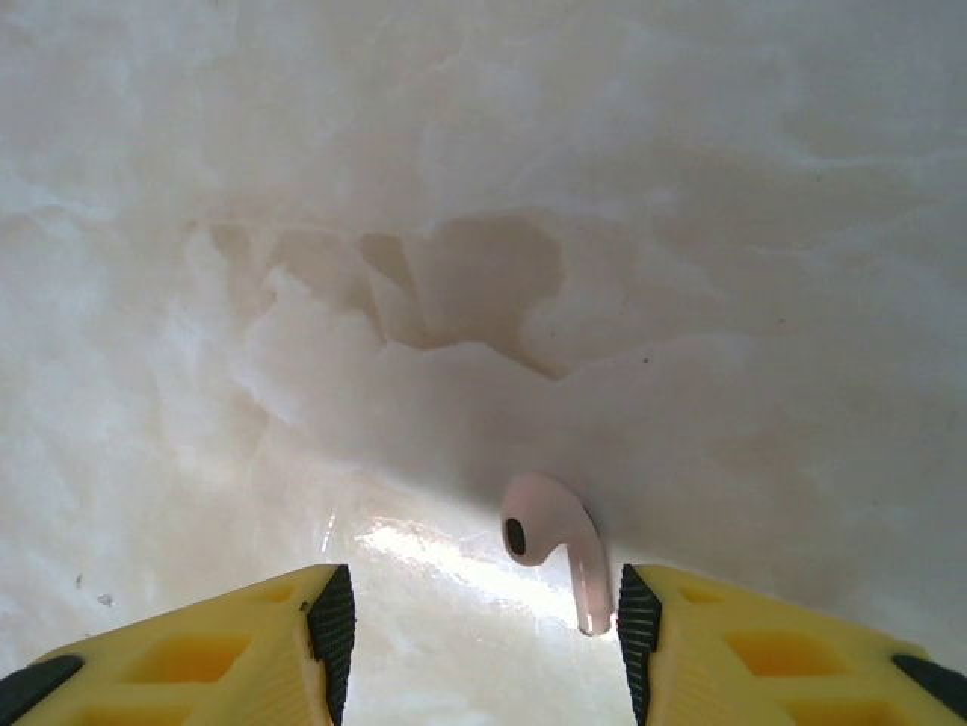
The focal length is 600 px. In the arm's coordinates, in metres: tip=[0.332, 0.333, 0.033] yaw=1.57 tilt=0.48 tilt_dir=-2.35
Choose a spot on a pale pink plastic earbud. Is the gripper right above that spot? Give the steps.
Pale pink plastic earbud: at (541, 518)
Going straight down, the gripper lands at: (526, 541)
Error right in the image ≈ 0.003 m
Error up in the image ≈ 0.005 m
Image right, in the arm's axes = (cos(yaw), sin(yaw)) = (cos(1.57), sin(1.57)) = (0.001, 1.000)
Image up, in the arm's axes = (-sin(yaw), cos(yaw)) = (-1.000, 0.001)
Move = error right × image right + error up × image up = 0.003 × (0.001, 1.000) + 0.005 × (-1.000, 0.001) = (-0.005, 0.003) m
Goal = tip + move = (0.332, 0.333) + (-0.005, 0.003) = (0.327, 0.336) m
Distance to move = √((-0.005)² + 0.003²) = 0.006 m
Lined up (within 0.02 m)? 0.006 < 0.02, so yes
